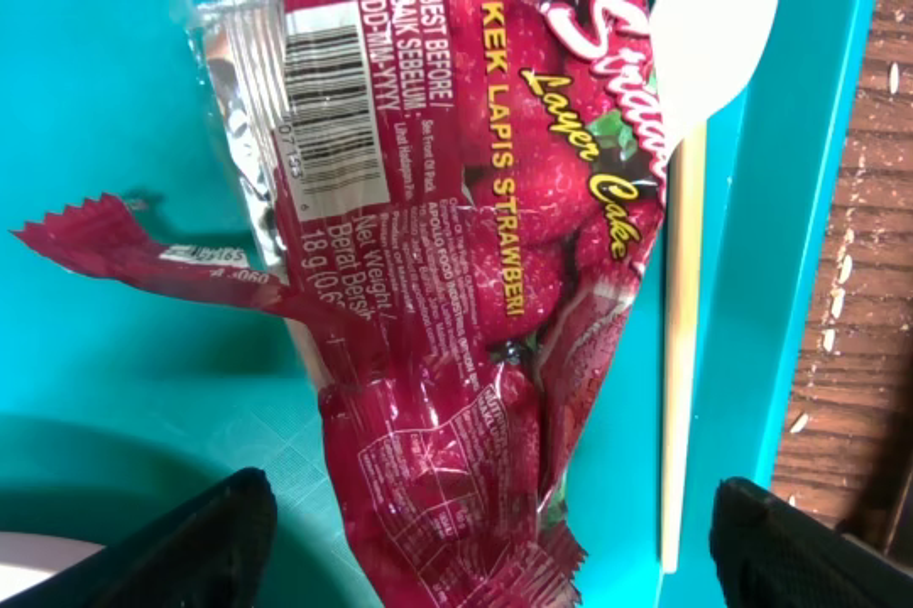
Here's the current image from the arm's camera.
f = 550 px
> Project the fingertip-to-teal tray at <134, 390> vector onto the approach axis: how long is it? A rough figure will do. Tell me briefly.
1 inch.
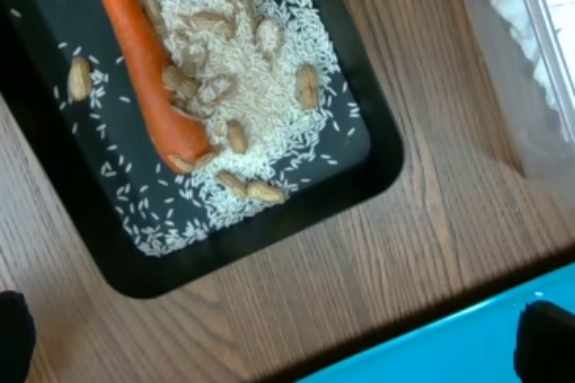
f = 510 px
> Project the fingertip-to-orange carrot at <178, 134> vector onto the approach axis: how long is it? A rough figure will do. Tell me briefly.
8 inches.
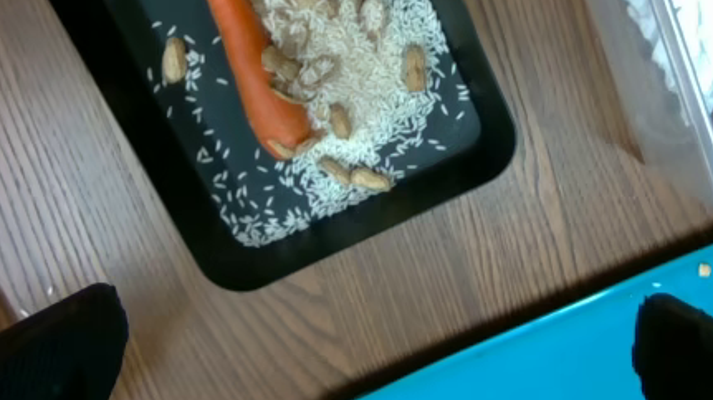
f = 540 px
> Project the fingertip-to-carrot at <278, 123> vector onto the approach axis: how long is it? A rough figure will do. Tell me briefly.
8 inches.
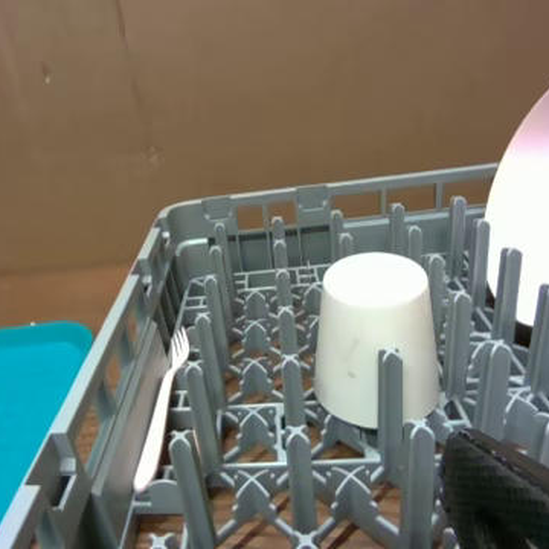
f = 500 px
> Project the fingertip-to-fork vector onto the approach axis: how long is it? A rough figure will do. Tell me briefly.
12 inches.
